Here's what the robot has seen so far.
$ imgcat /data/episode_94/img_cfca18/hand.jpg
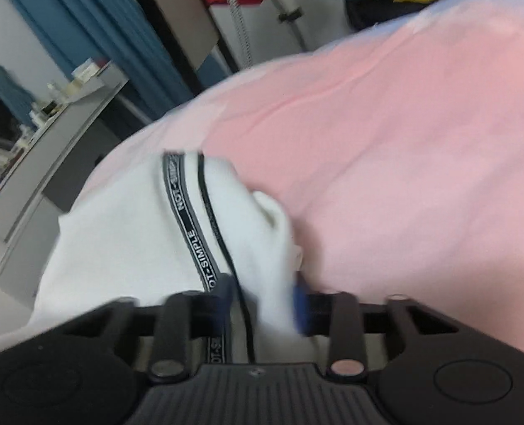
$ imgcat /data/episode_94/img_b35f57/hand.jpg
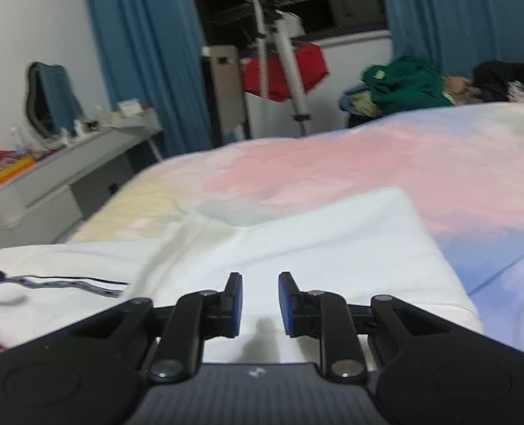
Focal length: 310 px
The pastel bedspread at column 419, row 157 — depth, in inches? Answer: 17.7 inches
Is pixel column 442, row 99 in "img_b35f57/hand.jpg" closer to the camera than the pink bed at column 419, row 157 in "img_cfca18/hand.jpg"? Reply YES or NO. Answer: NO
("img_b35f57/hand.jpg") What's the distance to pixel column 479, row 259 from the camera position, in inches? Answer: 9.4 inches
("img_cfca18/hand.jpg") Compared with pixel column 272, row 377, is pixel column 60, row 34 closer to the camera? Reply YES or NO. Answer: NO
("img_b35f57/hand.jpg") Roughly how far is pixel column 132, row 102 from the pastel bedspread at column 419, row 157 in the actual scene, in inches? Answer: 74.8 inches
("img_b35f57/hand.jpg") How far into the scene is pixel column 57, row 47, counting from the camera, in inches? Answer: 58.9 inches
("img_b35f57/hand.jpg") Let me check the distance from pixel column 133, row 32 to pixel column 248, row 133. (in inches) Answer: 47.1 inches
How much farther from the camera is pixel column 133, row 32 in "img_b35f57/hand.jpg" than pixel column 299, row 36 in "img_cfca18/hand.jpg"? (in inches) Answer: 33.7 inches
